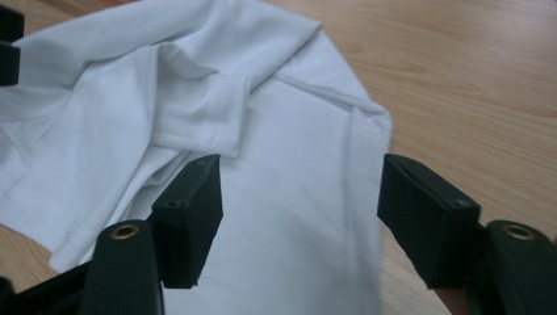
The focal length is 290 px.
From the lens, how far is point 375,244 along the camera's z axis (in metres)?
0.14

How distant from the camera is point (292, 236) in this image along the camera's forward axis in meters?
0.15

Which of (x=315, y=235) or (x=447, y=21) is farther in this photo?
(x=447, y=21)

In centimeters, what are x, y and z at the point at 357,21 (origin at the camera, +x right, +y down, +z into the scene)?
(7.1, -12.1, 25.4)

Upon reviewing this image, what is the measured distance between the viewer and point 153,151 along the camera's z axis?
0.17m

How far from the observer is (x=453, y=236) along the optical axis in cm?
6.5

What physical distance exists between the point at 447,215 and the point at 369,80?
0.16 meters

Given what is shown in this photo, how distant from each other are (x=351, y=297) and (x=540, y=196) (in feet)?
0.38

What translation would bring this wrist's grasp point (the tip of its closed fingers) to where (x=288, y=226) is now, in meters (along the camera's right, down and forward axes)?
(-0.003, 0.031, 0.041)

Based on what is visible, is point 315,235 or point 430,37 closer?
point 315,235

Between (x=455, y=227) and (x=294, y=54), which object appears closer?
(x=455, y=227)

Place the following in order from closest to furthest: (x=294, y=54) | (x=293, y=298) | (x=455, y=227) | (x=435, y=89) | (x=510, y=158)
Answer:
(x=455, y=227) → (x=293, y=298) → (x=510, y=158) → (x=435, y=89) → (x=294, y=54)

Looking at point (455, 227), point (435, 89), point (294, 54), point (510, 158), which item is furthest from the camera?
point (294, 54)

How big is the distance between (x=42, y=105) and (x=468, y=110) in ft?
0.99

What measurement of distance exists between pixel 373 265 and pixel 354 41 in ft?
0.59

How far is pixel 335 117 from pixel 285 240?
89mm

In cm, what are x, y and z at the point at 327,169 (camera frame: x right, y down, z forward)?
(2.9, 0.8, 16.9)

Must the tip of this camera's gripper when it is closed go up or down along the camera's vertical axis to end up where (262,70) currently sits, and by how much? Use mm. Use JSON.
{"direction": "up", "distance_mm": 72}

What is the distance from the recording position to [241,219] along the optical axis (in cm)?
15.7

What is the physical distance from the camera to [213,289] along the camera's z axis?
138 millimetres

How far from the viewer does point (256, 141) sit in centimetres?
18.6

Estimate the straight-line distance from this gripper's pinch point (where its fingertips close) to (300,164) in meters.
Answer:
0.06

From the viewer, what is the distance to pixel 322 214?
6.10 inches

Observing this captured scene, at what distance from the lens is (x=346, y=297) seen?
0.13 m

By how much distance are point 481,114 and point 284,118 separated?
0.13 meters

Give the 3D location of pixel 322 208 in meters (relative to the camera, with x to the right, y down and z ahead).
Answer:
(0.024, 0.028, 0.157)

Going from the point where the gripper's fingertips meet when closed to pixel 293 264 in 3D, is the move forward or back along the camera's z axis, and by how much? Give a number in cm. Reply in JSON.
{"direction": "forward", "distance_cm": 3.0}
